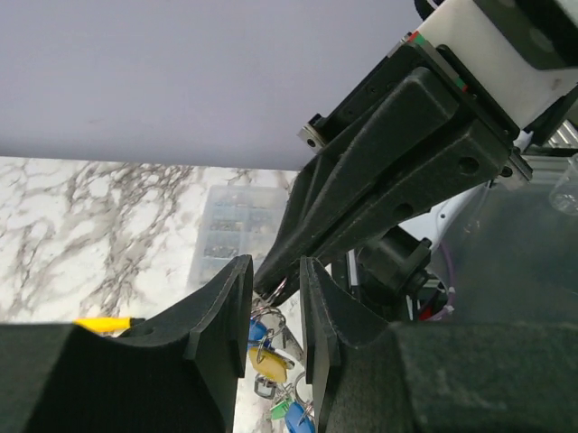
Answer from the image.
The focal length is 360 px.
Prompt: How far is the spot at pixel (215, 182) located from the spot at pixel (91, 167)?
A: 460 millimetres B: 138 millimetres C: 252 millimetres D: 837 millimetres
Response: C

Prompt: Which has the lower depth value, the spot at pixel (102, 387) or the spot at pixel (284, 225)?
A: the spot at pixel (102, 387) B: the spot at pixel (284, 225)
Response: A

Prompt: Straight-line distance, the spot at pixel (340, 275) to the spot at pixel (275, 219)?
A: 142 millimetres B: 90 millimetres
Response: A

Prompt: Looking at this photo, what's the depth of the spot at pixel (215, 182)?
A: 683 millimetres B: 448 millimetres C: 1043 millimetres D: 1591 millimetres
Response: A

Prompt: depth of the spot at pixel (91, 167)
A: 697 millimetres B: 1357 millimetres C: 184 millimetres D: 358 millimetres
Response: A

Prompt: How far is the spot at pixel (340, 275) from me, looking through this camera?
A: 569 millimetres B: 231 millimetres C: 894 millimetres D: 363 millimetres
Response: A

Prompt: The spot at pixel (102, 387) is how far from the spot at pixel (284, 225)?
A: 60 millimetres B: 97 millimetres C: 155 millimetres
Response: C

